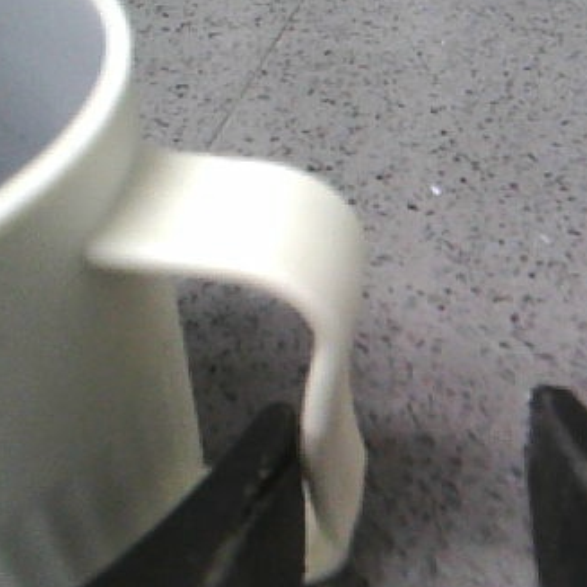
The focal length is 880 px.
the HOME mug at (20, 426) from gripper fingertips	5 cm
